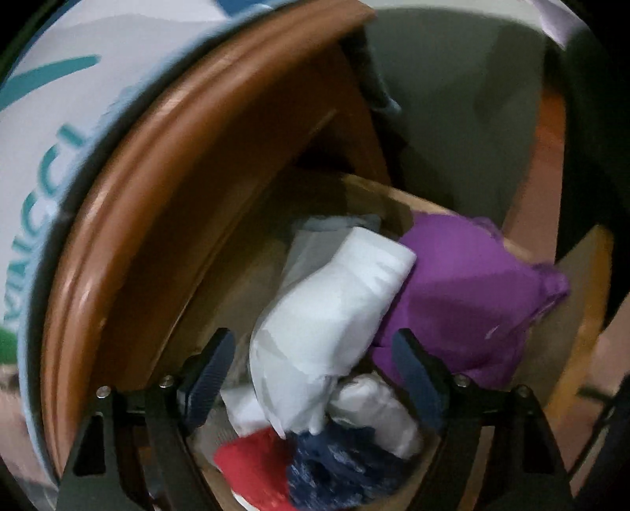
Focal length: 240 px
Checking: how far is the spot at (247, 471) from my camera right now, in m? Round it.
0.13 metres
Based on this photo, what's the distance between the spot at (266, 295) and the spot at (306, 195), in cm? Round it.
15 centimetres
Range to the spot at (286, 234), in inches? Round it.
13 inches
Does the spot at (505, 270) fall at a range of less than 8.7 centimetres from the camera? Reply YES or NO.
NO
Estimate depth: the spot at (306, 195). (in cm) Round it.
32 centimetres
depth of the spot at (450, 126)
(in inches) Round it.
10 inches
